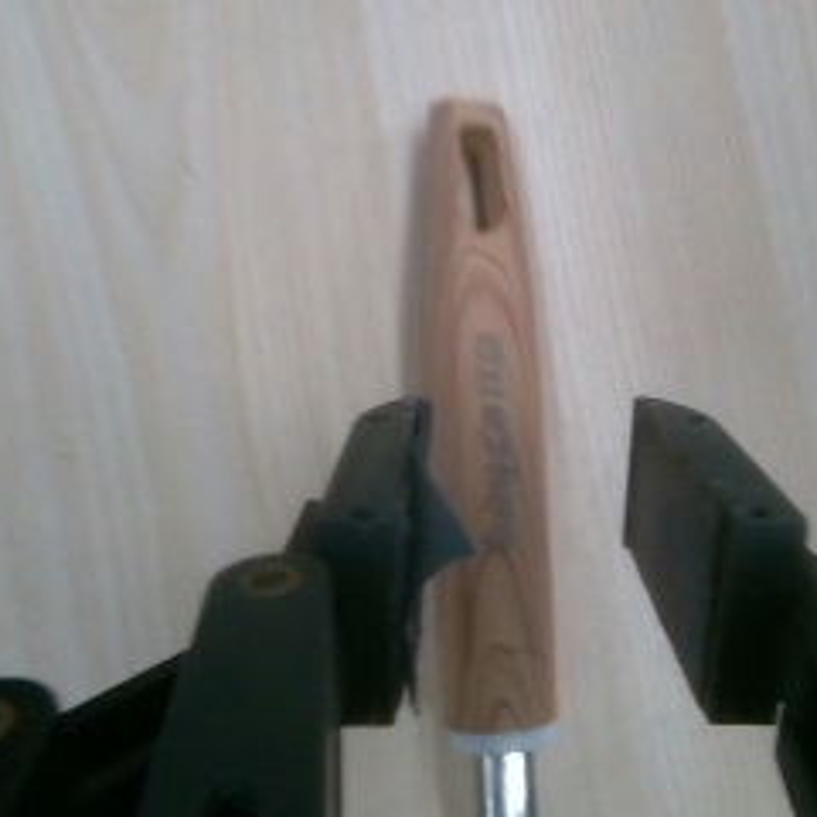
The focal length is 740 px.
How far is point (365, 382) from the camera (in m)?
0.150
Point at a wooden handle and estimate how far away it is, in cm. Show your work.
Position in the image: (481, 263)
Edges: (469, 102), (500, 734)
Size in the image = √((500 - 469)² + (734 - 102)²) = 633 px
Real size ≈ 12.2 cm
Depth = focal length × real size / size in the image = 740 × 12.2 / 633 = 14.3 cm
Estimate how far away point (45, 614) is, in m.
0.140
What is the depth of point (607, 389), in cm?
15.6
